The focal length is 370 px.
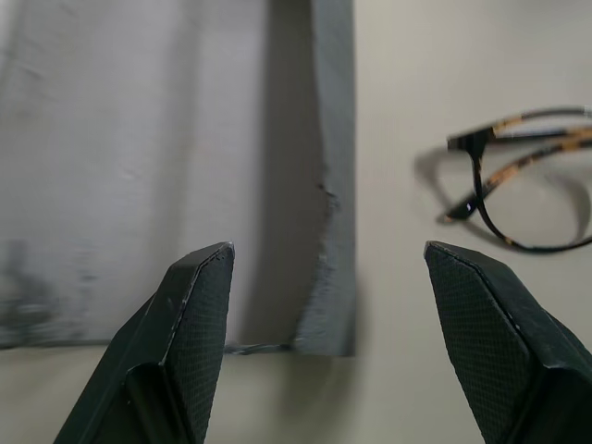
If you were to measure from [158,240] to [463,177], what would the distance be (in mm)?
123

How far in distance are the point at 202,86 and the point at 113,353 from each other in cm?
13.2

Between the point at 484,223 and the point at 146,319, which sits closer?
the point at 146,319

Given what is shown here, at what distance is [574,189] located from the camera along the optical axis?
140 millimetres

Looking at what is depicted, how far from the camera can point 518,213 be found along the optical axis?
0.14m

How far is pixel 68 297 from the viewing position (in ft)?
0.46

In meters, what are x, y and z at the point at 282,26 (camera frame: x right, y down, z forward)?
(-0.007, -0.090, 0.166)

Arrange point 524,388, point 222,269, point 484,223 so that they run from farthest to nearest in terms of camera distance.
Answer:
point 484,223
point 222,269
point 524,388

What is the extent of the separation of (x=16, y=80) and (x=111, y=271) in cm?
11.0

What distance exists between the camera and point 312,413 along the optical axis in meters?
0.12

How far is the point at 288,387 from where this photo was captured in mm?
126

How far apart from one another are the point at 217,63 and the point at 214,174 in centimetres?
5.4

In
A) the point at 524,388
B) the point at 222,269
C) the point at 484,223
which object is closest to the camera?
the point at 524,388

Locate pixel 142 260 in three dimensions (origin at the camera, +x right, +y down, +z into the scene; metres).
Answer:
(-0.060, 0.014, 0.142)

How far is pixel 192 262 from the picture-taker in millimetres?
82

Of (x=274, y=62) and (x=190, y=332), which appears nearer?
(x=190, y=332)

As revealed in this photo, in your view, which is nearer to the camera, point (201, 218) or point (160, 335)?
point (160, 335)

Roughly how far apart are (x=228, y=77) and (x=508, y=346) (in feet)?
0.49

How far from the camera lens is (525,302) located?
0.221ft

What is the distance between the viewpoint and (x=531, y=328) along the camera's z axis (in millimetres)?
62

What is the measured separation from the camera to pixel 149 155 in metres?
0.16

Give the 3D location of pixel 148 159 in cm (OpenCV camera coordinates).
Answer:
(-6.4, -2.7, 15.6)
